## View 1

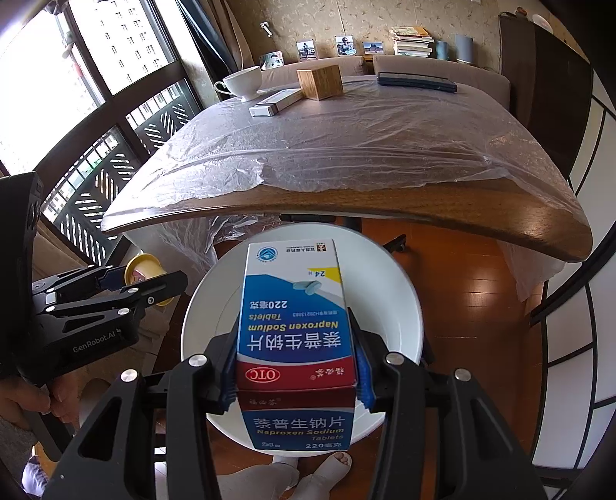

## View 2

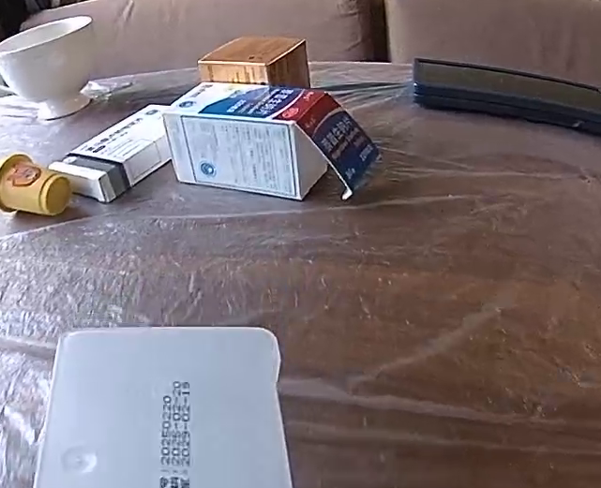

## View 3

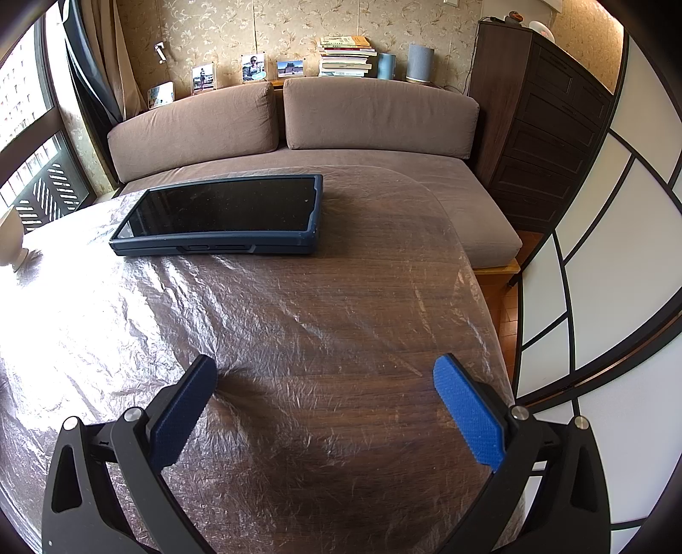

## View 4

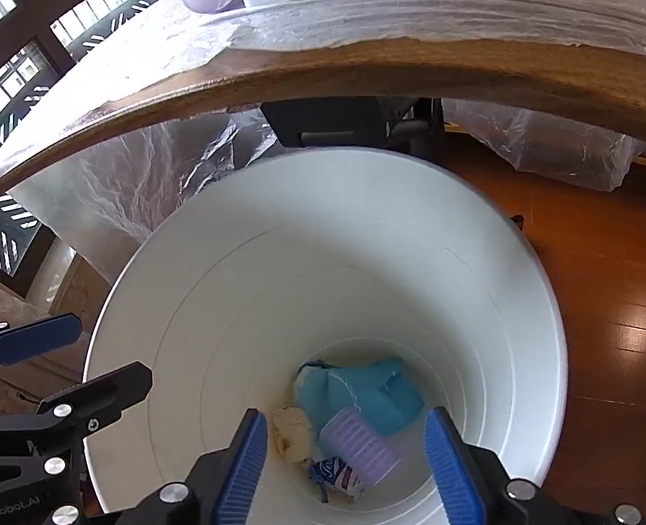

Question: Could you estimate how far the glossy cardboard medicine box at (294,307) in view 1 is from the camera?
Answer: 3.8 inches

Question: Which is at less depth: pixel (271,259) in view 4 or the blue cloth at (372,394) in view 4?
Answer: Pixel (271,259) in view 4

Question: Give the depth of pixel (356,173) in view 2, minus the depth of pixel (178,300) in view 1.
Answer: -35.7 inches

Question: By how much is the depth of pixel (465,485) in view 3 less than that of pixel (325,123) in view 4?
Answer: 6.1 inches

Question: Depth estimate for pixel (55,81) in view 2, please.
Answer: 16.3 inches

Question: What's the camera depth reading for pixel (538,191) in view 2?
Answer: 11.9 inches

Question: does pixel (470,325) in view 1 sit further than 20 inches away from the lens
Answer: Yes

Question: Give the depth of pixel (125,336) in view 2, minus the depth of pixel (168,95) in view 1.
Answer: -40.6 inches

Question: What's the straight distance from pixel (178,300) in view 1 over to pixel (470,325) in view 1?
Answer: 57.2 inches

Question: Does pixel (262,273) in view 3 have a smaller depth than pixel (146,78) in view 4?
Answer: Yes

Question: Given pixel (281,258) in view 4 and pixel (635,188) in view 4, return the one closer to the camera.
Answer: Pixel (281,258) in view 4

